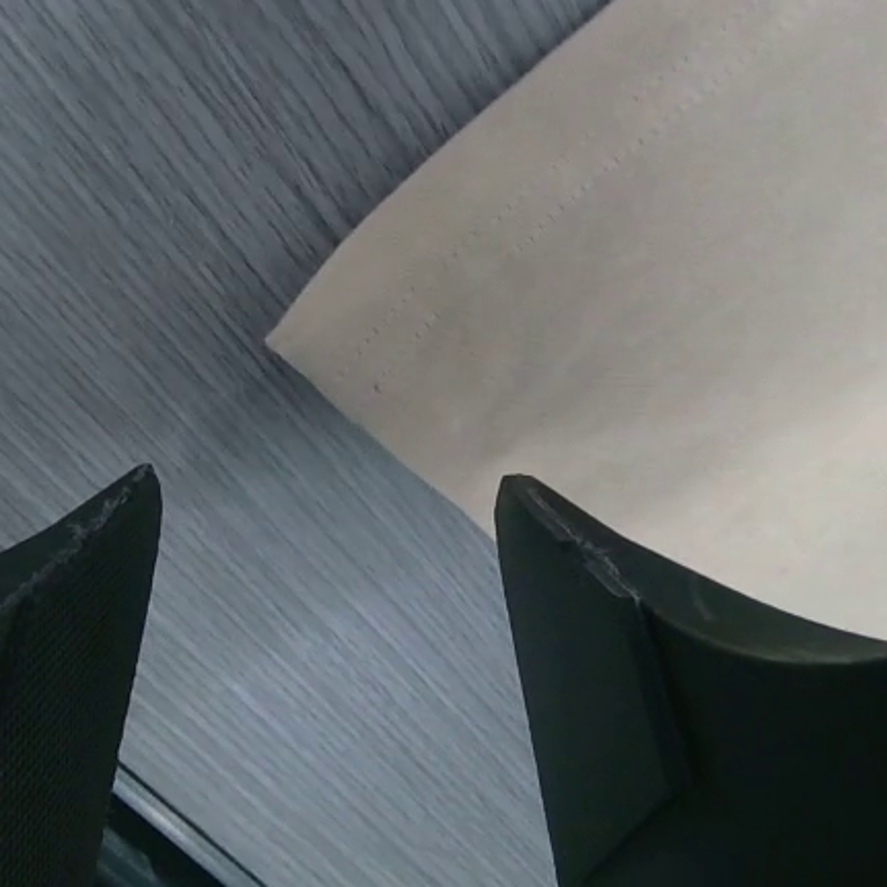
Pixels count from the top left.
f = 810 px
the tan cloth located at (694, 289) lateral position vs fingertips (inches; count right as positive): 2.7
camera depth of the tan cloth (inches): 6.0
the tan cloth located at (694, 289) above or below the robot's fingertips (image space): above
